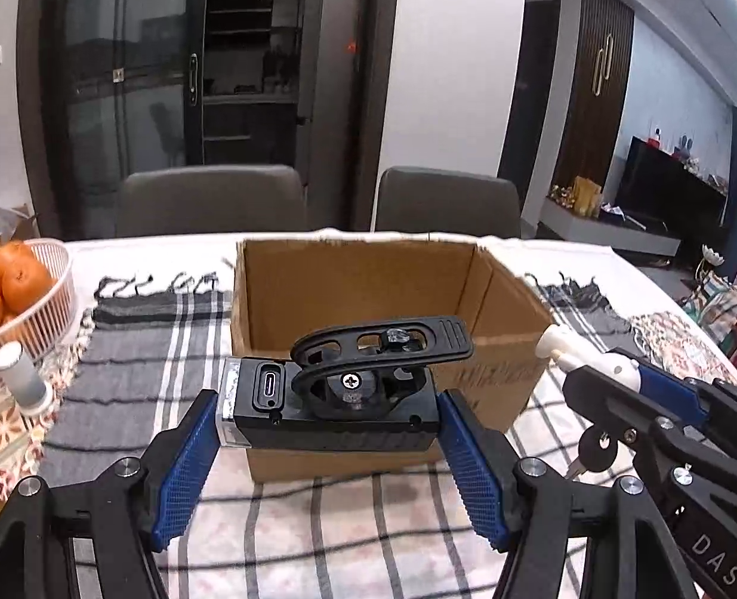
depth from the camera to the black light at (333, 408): 9.9 cm.
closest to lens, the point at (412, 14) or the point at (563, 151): The point at (412, 14).
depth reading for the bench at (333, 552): 23.0 cm.
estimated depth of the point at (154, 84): 108.8 cm.
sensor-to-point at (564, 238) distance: 242.6 cm.
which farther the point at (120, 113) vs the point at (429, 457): The point at (120, 113).
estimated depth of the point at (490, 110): 139.5 cm.
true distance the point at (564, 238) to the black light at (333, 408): 279.7 cm.
